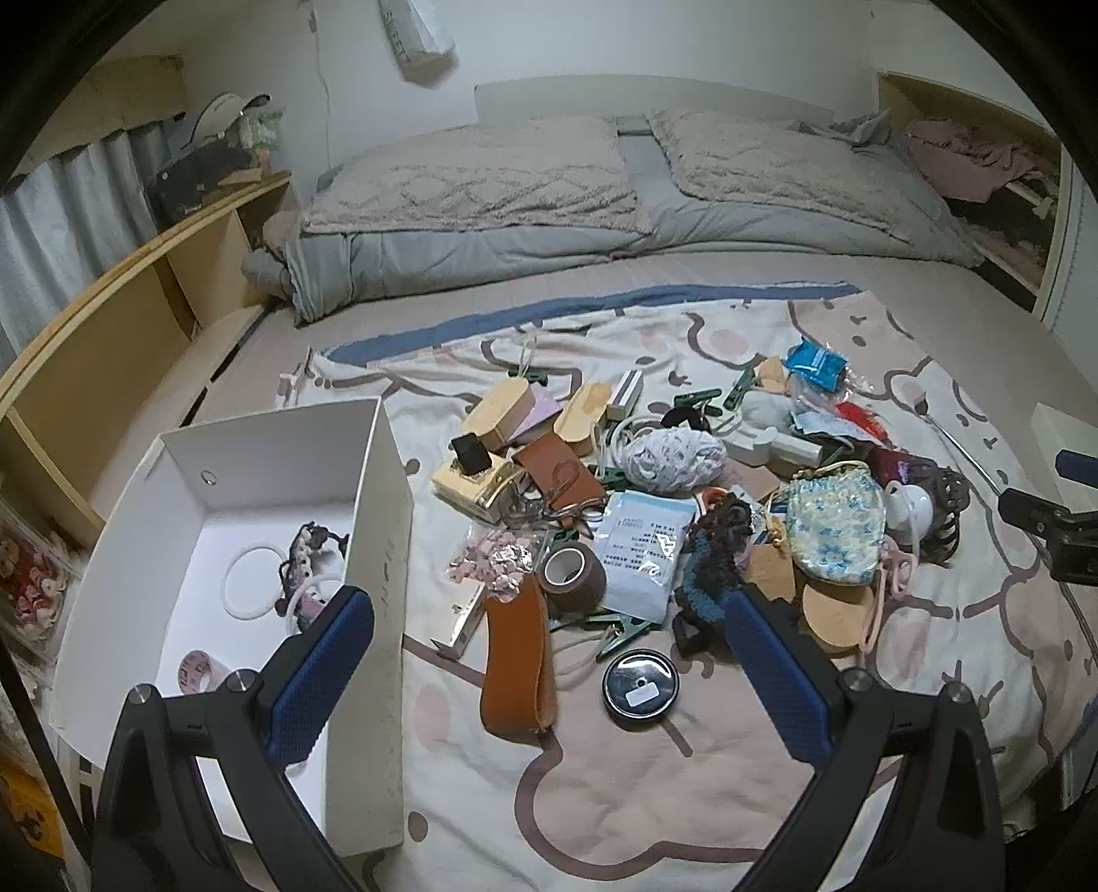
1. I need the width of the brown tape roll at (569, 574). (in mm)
I'd put it at 42 mm.
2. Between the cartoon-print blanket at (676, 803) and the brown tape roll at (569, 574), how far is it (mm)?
Around 166 mm.
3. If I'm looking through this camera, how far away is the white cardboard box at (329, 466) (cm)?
Looks like 33.5 cm.
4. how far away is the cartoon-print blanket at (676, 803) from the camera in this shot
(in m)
Roughly 0.182 m.
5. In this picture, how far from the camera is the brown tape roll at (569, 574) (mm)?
It's about 265 mm away.
